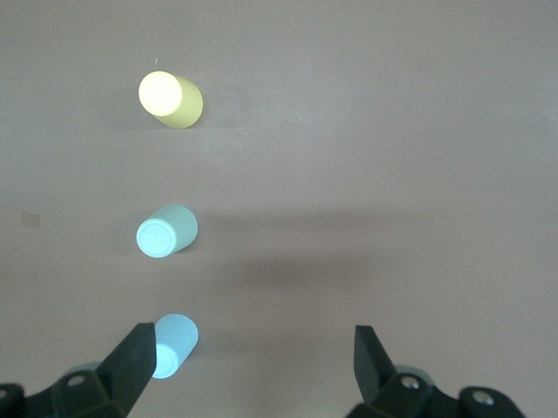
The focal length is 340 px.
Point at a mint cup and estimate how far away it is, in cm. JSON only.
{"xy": [169, 230], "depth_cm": 46.0}
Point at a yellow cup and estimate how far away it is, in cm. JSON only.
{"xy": [169, 96], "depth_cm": 43.1}
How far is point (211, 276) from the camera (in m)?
0.560
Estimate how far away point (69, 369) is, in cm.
58.4
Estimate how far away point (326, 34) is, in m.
0.502
